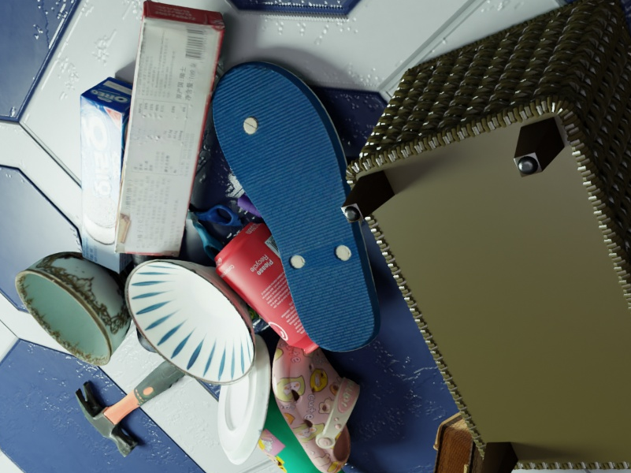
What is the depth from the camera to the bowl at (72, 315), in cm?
93.1
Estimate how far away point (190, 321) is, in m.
0.81
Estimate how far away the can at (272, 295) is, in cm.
77.8
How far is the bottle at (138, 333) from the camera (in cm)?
90.4
